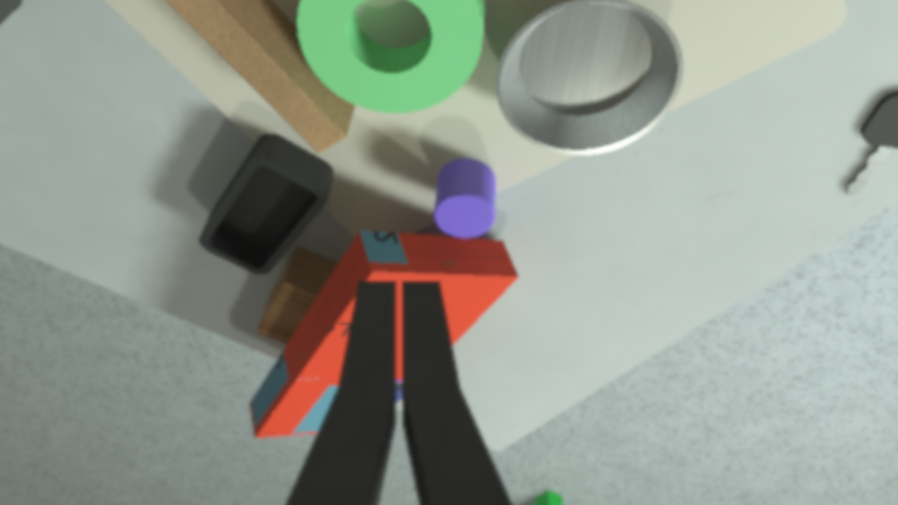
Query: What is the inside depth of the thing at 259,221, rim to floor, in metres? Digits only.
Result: 0.014
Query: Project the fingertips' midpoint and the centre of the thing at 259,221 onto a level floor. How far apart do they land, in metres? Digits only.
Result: 0.158
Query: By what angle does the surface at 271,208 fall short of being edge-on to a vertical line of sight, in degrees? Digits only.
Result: 90
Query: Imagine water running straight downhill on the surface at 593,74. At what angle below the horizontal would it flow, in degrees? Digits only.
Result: 0
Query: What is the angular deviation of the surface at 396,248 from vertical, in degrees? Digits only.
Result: 0
